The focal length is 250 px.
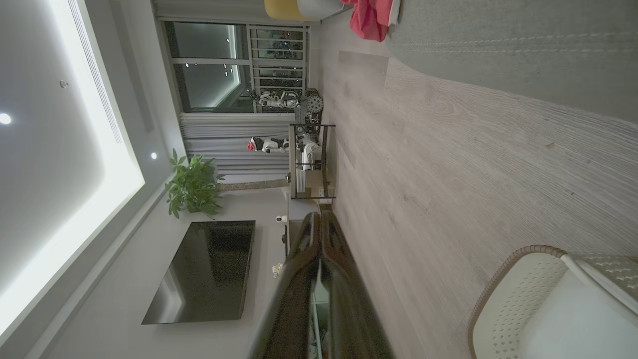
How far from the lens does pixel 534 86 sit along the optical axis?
0.675 ft

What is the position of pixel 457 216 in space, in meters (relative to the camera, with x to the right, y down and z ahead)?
(0.412, 0.107, 0.740)

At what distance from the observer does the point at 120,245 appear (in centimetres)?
277.4

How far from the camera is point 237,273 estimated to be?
2.33m

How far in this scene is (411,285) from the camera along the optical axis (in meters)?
1.04

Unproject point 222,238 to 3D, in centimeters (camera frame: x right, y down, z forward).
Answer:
(-107.4, 65.0, 279.4)

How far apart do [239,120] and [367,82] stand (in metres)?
2.81

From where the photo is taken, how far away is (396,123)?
1128 millimetres

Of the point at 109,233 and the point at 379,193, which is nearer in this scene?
the point at 379,193

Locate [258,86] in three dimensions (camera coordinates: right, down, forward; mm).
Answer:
(-934, -1464, 3871)

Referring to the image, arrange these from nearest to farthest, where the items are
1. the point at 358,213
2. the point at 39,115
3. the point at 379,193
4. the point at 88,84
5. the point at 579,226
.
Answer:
the point at 579,226 < the point at 379,193 < the point at 358,213 < the point at 39,115 < the point at 88,84

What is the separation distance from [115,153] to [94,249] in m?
1.25

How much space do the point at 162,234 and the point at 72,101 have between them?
1.72m

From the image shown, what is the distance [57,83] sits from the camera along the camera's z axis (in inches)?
94.27

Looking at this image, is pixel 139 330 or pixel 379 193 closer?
pixel 379 193

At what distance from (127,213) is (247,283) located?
2.01m

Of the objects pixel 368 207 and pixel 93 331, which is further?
pixel 93 331

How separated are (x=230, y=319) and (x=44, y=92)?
2.75 meters

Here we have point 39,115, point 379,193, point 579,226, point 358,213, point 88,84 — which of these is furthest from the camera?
point 88,84

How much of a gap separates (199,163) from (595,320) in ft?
13.27

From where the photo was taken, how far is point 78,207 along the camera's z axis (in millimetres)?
2600

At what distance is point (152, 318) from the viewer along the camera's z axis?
6.729 feet

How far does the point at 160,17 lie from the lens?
311.2cm
